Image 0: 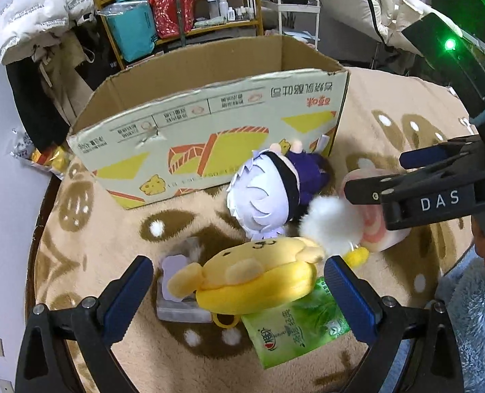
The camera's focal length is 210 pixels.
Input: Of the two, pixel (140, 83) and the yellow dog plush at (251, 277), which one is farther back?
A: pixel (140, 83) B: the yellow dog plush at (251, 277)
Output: A
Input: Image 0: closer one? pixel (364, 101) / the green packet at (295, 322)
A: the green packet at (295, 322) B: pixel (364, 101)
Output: A
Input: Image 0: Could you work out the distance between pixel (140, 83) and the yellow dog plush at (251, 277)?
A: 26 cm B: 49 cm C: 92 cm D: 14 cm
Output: A
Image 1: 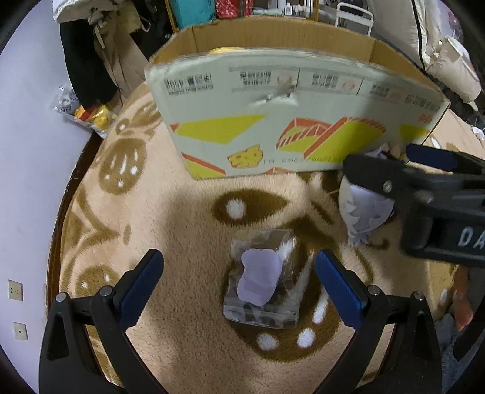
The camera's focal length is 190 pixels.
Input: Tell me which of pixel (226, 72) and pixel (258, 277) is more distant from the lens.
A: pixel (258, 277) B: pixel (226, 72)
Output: A
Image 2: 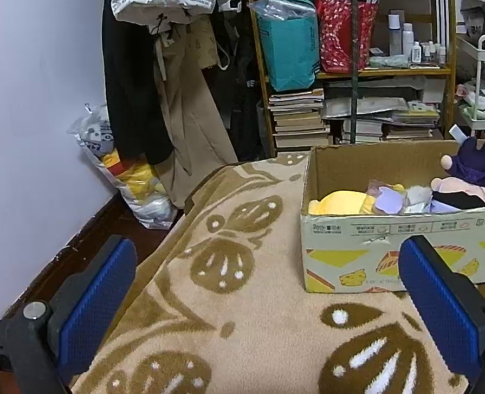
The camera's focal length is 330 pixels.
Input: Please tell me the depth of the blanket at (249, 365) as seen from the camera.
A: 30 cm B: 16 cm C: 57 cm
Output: A
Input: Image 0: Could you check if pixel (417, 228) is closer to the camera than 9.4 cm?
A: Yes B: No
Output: B
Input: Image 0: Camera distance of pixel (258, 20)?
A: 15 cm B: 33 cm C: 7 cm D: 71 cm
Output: D
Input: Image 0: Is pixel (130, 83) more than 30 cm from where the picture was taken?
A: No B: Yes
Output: A
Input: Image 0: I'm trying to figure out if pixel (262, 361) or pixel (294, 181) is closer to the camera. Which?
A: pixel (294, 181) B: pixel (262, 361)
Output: B
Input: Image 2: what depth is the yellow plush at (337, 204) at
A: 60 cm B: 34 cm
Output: B
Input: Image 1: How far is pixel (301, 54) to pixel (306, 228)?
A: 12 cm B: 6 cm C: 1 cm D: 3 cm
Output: A
